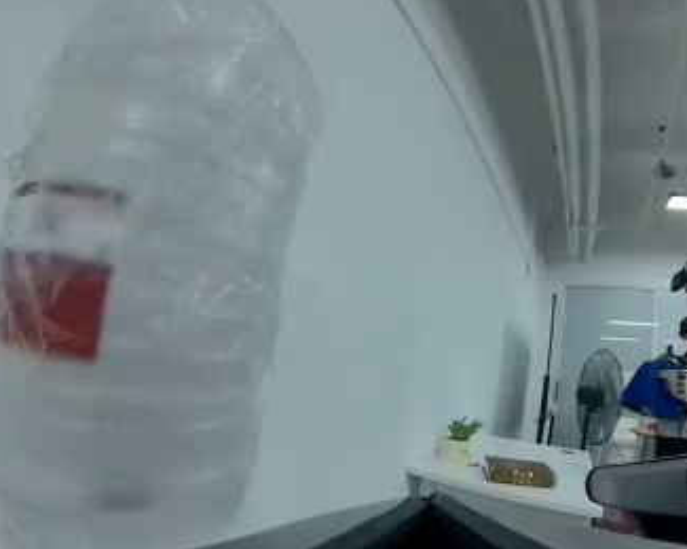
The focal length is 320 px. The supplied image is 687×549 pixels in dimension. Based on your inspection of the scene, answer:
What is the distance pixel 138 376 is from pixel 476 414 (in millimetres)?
1618

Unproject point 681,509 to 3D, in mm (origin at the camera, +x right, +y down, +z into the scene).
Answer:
(178, 125, 80)

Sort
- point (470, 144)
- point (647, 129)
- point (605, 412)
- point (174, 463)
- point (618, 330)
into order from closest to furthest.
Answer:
point (174, 463) < point (470, 144) < point (605, 412) < point (647, 129) < point (618, 330)

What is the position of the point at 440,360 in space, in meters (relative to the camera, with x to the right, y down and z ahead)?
(0.350, 0.313, 1.103)

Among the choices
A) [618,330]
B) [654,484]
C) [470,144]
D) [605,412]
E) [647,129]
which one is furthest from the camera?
[618,330]

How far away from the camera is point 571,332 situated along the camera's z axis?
10.115 feet

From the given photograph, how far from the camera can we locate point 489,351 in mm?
1601

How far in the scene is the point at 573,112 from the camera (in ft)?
5.39

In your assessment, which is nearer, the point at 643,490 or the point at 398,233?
the point at 643,490

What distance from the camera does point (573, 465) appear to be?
900 mm

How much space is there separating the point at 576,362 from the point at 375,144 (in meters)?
3.55

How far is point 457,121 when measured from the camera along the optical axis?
4.275 ft

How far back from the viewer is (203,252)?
8.68 inches

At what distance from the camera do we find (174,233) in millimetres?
206

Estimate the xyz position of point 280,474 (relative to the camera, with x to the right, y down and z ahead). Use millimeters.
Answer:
(-136, 365, 540)

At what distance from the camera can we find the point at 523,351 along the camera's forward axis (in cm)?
237.2

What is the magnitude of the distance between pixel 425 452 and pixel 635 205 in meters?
3.92

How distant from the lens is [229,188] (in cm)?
23.2

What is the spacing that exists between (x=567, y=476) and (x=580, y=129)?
7.317 ft

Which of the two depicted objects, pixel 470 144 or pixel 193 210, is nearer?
pixel 193 210

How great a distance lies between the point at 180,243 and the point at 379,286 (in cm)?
65.1

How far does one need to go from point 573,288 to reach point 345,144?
12.376ft
